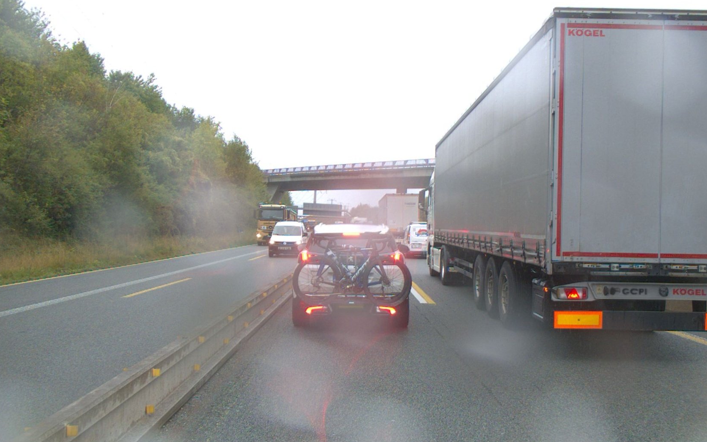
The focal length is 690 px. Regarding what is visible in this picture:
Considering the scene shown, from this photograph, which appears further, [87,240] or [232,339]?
[87,240]

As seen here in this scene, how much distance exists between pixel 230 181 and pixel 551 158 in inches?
2497

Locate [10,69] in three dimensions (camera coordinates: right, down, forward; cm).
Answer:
(-1592, -670, 3271)

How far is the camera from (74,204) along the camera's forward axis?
28.8 metres

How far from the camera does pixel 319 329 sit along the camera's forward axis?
9414mm

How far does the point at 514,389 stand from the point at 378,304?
2.29 metres

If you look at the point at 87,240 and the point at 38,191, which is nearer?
the point at 38,191

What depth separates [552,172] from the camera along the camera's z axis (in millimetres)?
7955

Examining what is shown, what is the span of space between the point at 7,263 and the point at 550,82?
1802 cm

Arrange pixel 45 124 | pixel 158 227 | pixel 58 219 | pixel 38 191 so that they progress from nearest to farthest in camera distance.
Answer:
1. pixel 38 191
2. pixel 58 219
3. pixel 45 124
4. pixel 158 227

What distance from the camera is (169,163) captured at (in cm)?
4834

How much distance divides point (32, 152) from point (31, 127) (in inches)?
40.2

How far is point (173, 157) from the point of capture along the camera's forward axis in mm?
51510

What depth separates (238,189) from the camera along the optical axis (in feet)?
242

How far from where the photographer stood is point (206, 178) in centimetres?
5363

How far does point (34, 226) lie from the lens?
2711 cm

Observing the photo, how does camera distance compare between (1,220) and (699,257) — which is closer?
(699,257)

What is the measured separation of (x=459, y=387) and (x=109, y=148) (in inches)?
1330

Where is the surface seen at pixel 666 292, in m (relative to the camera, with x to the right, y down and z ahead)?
(3.62, 0.78, 7.92)

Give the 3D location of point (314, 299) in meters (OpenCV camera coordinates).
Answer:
(-0.53, 1.03, 9.49)

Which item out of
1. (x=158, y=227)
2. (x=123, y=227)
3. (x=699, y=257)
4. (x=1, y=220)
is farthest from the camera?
(x=158, y=227)

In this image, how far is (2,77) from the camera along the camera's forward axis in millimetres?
32443

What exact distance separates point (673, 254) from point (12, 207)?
79.8 ft
